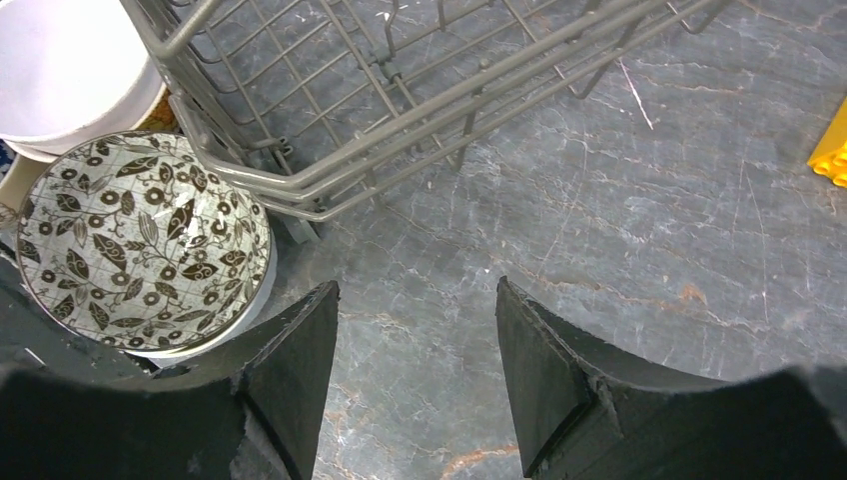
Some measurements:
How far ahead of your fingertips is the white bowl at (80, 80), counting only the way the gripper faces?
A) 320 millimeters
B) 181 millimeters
B
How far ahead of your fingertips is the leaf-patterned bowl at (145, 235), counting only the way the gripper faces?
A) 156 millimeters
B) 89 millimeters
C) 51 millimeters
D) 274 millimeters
B
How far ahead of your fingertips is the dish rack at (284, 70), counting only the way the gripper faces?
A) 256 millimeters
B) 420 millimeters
A
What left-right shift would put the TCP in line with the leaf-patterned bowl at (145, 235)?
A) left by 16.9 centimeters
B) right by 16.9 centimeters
A
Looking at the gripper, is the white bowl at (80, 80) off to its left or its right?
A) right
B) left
B
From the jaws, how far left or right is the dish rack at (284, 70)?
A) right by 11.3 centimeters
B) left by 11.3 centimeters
B
